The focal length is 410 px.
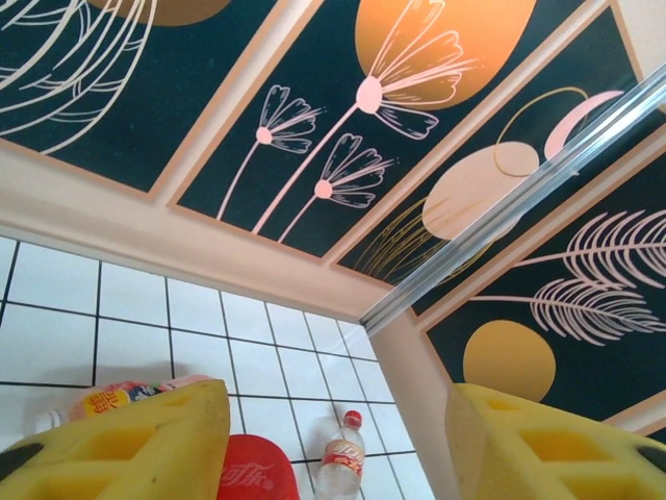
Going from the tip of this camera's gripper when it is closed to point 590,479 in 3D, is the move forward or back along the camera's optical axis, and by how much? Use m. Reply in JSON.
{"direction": "back", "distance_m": 0.036}

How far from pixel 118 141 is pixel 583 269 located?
0.789 metres

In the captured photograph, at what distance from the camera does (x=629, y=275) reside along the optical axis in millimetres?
697

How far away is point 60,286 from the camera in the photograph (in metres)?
0.528

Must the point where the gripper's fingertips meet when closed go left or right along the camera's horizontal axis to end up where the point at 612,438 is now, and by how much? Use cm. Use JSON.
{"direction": "right", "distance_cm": 4.4}

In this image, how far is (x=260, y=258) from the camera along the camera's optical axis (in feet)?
2.510

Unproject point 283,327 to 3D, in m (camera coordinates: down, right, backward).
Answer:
(0.142, -0.090, -0.781)

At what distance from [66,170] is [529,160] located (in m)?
0.779

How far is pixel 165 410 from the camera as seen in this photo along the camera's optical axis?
76 mm

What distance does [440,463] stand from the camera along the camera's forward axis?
2.715 ft

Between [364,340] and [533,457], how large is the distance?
90.8cm

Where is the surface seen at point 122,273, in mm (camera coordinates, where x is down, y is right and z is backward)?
(31, -310, -609)

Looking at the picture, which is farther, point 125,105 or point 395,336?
point 395,336

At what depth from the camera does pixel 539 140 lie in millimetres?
763

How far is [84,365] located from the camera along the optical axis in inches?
19.04

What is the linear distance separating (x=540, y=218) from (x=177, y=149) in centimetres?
69.4

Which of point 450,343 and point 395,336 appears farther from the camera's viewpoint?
point 395,336

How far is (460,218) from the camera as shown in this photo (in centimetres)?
86.7

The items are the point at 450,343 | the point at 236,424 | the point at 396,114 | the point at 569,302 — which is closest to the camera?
the point at 236,424

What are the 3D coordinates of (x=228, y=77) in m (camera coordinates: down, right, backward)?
(-0.215, -0.126, -0.504)

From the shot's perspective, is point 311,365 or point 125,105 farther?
point 311,365

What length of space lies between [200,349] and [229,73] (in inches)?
15.27

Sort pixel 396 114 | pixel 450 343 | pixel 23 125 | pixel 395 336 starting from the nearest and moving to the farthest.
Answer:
pixel 23 125 → pixel 396 114 → pixel 450 343 → pixel 395 336

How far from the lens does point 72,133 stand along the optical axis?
0.494 metres

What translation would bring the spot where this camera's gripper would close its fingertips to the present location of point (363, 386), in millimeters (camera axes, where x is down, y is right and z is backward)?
(238, 65, -738)

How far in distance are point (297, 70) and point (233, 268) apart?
37.9cm

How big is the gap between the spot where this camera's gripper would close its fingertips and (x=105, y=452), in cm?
4.7
